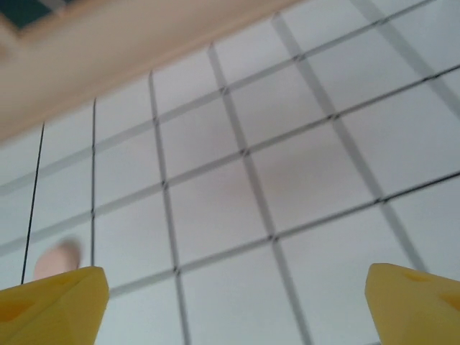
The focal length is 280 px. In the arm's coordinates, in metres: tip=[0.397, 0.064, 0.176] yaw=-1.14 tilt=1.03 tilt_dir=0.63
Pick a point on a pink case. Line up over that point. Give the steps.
Pink case: at (58, 259)
Going straight down, the gripper lands at: (302, 315)
Gap right in the picture ~ -0.250 m
Gap up in the picture ~ 0.062 m
Picture right, in the arm's axes = (cos(yaw), sin(yaw)) = (cos(-1.14), sin(-1.14)) = (0.418, -0.909)
Picture up, in the arm's axes = (-sin(yaw), cos(yaw)) = (0.909, 0.418)
Move = gap right * picture right + gap up * picture up = -0.250 * (0.418, -0.909) + 0.062 * (0.909, 0.418) = (-0.048, 0.253) m
Target = tip + move = (0.397, 0.064) + (-0.048, 0.253) = (0.349, 0.317) m
Length of the move = sqrt((-0.048)**2 + 0.253**2) = 0.258 m
Lined up to begin with (within 0.02 m)? 0.258 >= 0.02, so no
